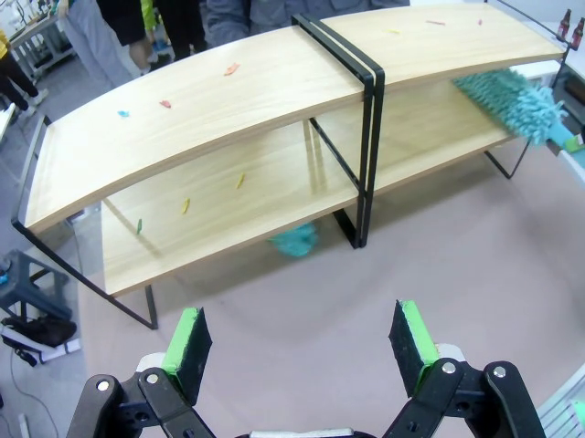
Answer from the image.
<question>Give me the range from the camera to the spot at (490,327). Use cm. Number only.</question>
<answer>49.0</answer>
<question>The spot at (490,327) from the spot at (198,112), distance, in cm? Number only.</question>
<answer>56.0</answer>
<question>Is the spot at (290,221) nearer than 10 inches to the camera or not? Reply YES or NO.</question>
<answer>NO</answer>
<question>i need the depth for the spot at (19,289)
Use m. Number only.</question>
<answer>1.191</answer>
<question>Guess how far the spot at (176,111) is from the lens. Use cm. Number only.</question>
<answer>34.0</answer>
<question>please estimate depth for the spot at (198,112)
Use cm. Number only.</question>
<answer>33.2</answer>
